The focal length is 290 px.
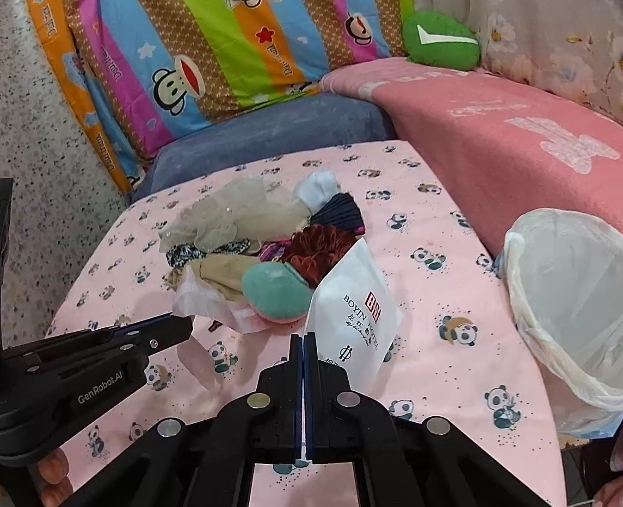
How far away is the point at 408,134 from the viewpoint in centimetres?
68.5

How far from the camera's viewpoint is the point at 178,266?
299mm

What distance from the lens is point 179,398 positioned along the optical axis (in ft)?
0.723

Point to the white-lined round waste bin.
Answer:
[589, 304]

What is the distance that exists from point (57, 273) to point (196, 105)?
0.735 metres

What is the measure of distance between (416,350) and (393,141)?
0.448 metres

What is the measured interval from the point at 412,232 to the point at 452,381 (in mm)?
181

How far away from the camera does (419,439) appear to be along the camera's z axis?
0.207 ft

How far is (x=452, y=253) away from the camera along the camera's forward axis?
28.4 centimetres

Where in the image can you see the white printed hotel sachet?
[358,309]

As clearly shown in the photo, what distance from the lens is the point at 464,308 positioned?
0.231 m

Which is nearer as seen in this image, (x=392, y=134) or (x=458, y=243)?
(x=458, y=243)

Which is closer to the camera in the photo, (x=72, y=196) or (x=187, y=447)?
(x=187, y=447)

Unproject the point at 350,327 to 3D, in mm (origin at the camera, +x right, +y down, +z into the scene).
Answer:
(22, 40, 152)

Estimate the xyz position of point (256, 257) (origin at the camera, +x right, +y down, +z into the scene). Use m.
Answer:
(-0.058, 0.004, 0.303)

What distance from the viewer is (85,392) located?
0.069 metres

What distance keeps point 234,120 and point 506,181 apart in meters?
0.904

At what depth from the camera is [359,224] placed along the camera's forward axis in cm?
30.9

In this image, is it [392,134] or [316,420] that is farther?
[392,134]
